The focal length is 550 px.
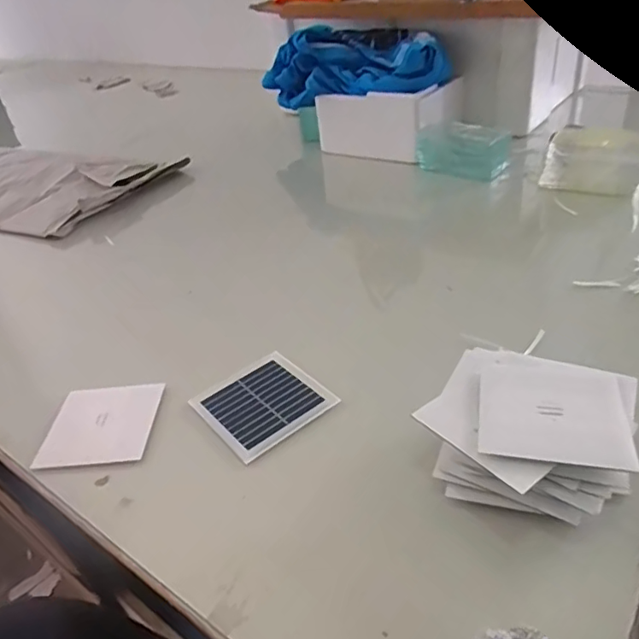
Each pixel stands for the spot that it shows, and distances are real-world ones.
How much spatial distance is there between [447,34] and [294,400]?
0.71 m

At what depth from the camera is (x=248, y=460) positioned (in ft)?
1.38

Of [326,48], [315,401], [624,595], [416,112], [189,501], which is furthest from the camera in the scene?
[326,48]

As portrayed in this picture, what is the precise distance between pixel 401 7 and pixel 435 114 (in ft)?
0.68

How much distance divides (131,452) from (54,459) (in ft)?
0.21

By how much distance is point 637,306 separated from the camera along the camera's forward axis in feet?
1.72

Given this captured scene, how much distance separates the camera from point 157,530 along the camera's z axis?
38.0 centimetres

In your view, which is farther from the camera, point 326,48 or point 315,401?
point 326,48

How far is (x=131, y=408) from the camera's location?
47.8 cm

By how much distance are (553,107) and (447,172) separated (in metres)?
0.33

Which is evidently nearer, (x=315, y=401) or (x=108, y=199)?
(x=315, y=401)

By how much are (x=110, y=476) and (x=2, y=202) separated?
2.252ft

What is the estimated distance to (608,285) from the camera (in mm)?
552

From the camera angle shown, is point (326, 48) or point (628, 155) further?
point (326, 48)

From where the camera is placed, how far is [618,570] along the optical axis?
1.063ft

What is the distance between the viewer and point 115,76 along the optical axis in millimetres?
1708

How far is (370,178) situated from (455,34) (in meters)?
0.26

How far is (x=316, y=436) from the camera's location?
0.43 meters

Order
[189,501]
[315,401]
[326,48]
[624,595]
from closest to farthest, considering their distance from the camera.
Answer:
1. [624,595]
2. [189,501]
3. [315,401]
4. [326,48]

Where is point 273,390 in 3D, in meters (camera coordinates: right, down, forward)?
(-0.040, 0.062, 0.480)

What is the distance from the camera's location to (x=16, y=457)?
44.9 cm

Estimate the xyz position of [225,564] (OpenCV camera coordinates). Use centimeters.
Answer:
(-6.0, 15.7, 35.4)

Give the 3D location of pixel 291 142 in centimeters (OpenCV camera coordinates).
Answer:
(-5.9, -37.6, 117.3)
